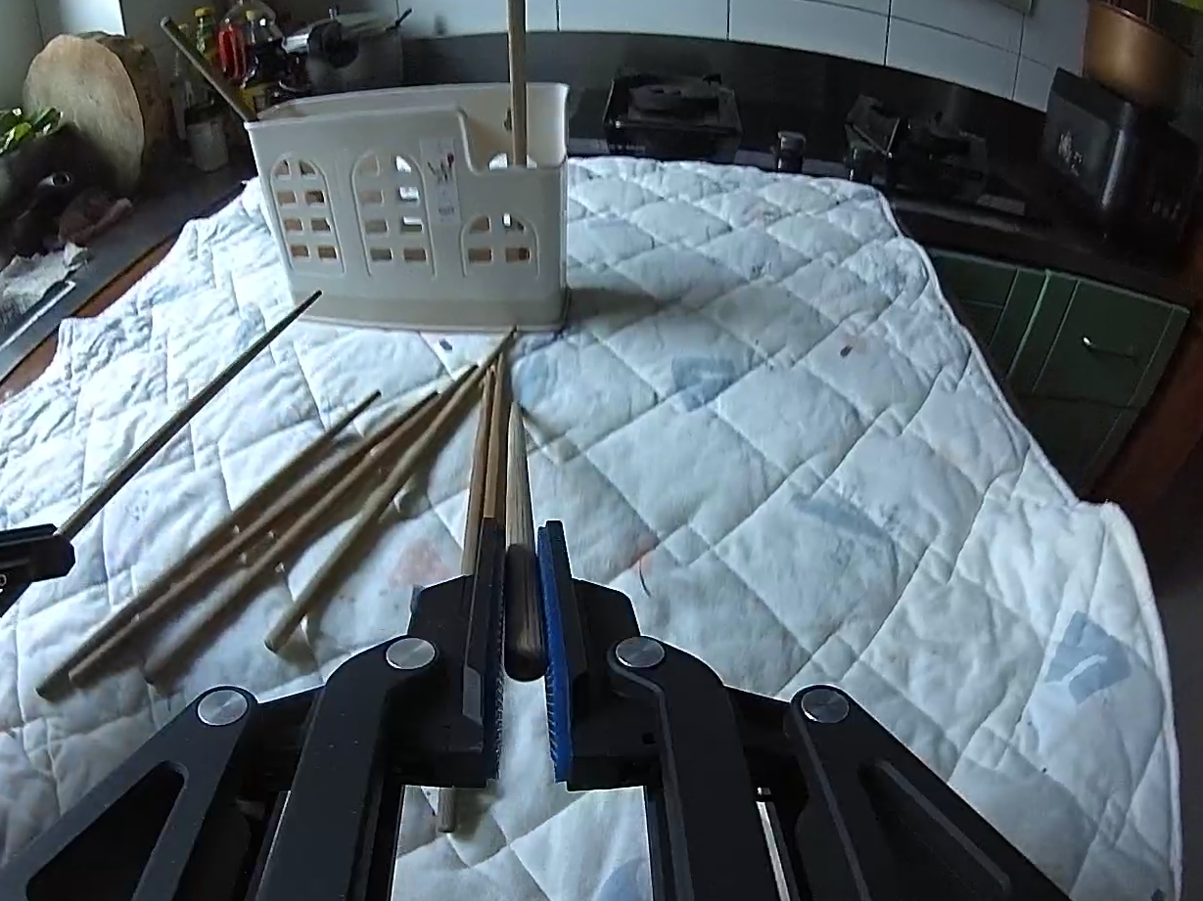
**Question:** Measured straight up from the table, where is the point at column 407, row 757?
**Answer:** It's 13.3 centimetres up.

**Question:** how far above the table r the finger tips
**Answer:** The drop is 10.0 centimetres.

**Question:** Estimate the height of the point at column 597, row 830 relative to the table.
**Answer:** It's 0.0 centimetres up.

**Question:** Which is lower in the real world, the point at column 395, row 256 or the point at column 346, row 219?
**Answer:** The point at column 395, row 256 is lower.

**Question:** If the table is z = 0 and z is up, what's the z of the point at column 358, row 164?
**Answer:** It's 11.3 centimetres up.

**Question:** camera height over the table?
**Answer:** It's 21.0 centimetres up.

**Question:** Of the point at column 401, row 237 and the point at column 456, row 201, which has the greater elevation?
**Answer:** It's the point at column 456, row 201.

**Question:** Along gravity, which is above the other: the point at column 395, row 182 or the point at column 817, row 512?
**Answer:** It's the point at column 395, row 182.

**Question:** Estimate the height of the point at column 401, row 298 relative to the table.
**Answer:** It's 2.1 centimetres up.

